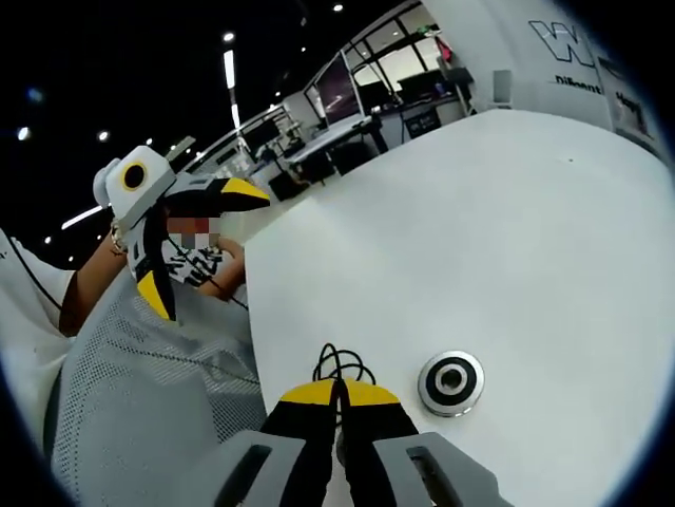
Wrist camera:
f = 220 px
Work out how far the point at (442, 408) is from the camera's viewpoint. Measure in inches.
From where the picture was taken, the point at (442, 408) is about 3.9 in away.

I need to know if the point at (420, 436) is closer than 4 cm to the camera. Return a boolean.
False

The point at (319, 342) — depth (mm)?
The point at (319, 342) has a depth from the camera of 199 mm.

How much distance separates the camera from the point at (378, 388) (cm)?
The distance from the camera to the point at (378, 388) is 9.1 cm.

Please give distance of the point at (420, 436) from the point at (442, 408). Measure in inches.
distance from the point at (420, 436) to the point at (442, 408) is roughly 2.4 in

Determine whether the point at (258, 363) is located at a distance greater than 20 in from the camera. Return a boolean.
False

